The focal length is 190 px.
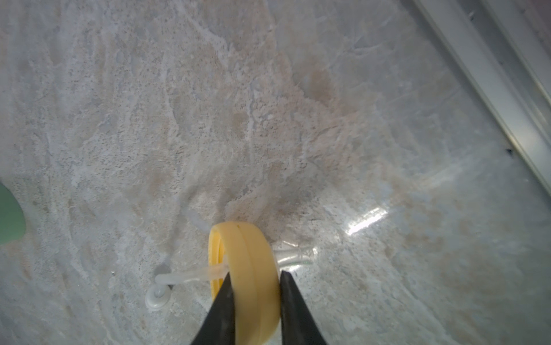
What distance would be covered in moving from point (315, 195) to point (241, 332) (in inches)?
2.89

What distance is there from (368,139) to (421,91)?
0.030 metres

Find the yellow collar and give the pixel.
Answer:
[253,254]

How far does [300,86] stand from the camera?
0.344 feet

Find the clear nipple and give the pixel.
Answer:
(295, 256)

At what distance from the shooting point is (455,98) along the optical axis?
0.299ft

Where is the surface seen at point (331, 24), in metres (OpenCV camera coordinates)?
(0.033, -0.068, 0.095)

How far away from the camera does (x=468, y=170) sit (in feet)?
0.319

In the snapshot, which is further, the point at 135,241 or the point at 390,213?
the point at 135,241

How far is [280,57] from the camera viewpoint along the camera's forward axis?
10.3 cm

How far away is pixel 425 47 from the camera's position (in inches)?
3.51

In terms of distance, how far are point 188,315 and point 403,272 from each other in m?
0.174

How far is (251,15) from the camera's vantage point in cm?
10.1

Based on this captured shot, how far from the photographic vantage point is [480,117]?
9.1 cm

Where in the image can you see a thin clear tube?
(190,275)

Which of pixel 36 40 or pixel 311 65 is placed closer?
pixel 311 65

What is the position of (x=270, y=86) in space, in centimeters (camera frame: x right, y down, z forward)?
(0.4, -4.5, 10.8)

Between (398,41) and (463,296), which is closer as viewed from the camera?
(398,41)

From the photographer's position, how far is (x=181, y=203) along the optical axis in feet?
0.469

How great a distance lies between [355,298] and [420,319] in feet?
0.132
